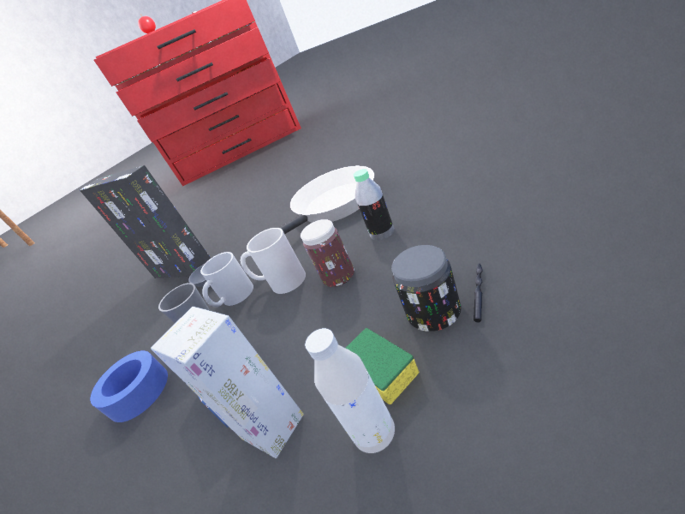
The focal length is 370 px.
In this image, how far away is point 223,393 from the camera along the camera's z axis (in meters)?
0.41

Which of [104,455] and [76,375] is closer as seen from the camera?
[104,455]

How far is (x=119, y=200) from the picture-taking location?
2.850 feet

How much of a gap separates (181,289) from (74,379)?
0.34 m

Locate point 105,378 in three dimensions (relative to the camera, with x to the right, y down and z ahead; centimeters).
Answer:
(-43.3, 22.2, 67.8)

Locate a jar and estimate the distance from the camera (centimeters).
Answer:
(327, 253), 67.3 centimeters

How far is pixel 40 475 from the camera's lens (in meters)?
0.61

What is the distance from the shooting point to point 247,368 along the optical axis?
43.7 cm

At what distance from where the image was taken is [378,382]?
47.6cm

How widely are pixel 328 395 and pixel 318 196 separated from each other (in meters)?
0.77

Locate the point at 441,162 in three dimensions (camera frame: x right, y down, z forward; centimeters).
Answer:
(26.2, -25.1, 98.1)

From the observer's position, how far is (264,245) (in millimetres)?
784

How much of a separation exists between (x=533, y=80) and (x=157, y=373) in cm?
134.7

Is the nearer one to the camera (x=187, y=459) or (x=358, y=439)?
(x=358, y=439)

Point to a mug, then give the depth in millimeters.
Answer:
(274, 260), 724 millimeters

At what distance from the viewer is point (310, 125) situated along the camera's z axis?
1.78m

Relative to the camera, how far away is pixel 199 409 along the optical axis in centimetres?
60.2

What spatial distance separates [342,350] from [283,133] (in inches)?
61.98

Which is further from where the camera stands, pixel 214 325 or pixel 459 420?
pixel 459 420

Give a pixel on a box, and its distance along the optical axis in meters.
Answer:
(230, 378), 0.418 meters
